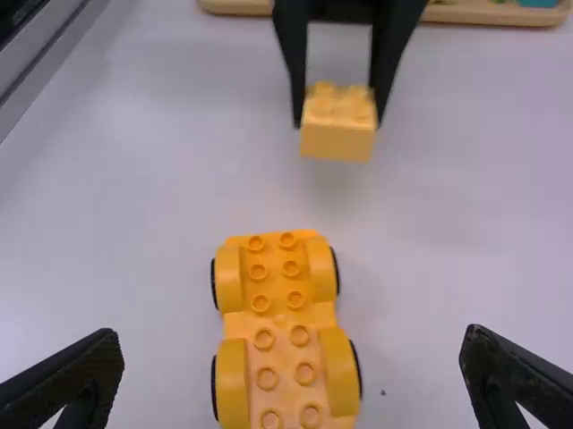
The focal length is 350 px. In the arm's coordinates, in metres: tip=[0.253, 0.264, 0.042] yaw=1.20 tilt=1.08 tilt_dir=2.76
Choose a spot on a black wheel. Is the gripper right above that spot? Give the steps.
Black wheel: at (213, 362)
Where the gripper would land: (288, 387)
Error right in the image ≈ -0.032 m
Error up in the image ≈ 0.010 m
Image right, in the arm's axes = (cos(yaw), sin(yaw)) = (cos(1.20), sin(1.20)) = (0.362, 0.932)
Image up, in the arm's axes = (-sin(yaw), cos(yaw)) = (-0.932, 0.362)
Move = error right · image right + error up · image up = -0.032 · (0.362, 0.932) + 0.010 · (-0.932, 0.362) = (-0.021, -0.026) m
New position = tip + move = (0.253, 0.264) + (-0.021, -0.026) = (0.232, 0.238) m
Length of the move = √((-0.021)² + (-0.026)²) = 0.033 m
Lined up (within 0.02 m)? 0.033 ≥ 0.02, so no
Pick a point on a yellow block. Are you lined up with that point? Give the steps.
Yellow block: at (338, 127)
Where the gripper would land: (288, 387)
Error right in the image ≈ 0.021 m
Error up in the image ≈ 0.087 m
Image right, in the arm's axes = (cos(yaw), sin(yaw)) = (cos(1.20), sin(1.20)) = (0.362, 0.932)
Image up, in the arm's axes = (-sin(yaw), cos(yaw)) = (-0.932, 0.362)
Move = error right · image right + error up · image up = 0.021 · (0.362, 0.932) + 0.087 · (-0.932, 0.362) = (-0.073, 0.051) m
New position = tip + move = (0.253, 0.264) + (-0.073, 0.051) = (0.180, 0.315) m
Length of the move = √((-0.073)² + 0.051²) = 0.089 m
Lined up (within 0.02 m)? 0.089 ≥ 0.02, so no
